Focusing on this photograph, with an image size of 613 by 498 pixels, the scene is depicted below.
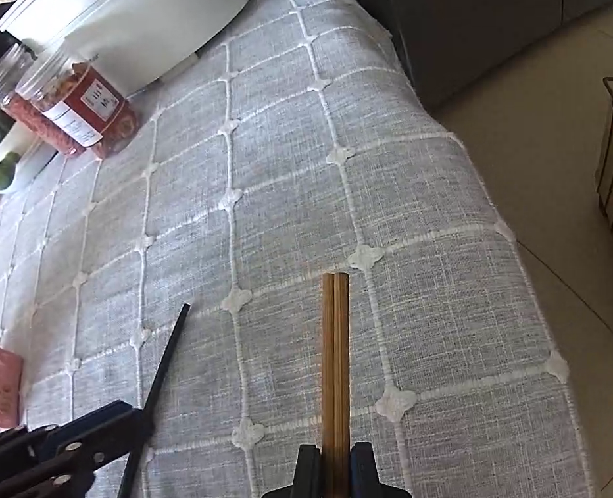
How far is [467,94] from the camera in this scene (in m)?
0.606

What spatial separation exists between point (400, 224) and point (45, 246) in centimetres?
32.7

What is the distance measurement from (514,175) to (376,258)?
43.2 cm

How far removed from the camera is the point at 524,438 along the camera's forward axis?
0.124 meters

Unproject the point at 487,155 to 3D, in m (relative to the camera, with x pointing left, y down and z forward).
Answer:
(-0.257, -0.149, 0.545)

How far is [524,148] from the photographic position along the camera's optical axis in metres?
0.530

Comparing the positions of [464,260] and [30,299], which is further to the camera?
[30,299]

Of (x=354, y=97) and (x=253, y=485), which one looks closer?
(x=253, y=485)

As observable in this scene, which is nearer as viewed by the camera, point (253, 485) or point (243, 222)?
point (253, 485)

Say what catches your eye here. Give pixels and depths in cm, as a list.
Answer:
- table [432, 259]: 17.6 cm

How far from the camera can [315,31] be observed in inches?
11.89

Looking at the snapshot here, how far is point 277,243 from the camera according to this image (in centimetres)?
21.6

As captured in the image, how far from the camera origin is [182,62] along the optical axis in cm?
35.8

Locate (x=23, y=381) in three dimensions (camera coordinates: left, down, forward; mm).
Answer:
(243, 92, 269)

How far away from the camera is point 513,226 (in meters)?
0.485

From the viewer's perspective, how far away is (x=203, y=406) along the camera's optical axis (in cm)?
18.8

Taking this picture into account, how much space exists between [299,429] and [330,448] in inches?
2.58

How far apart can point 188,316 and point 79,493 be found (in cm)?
11.6
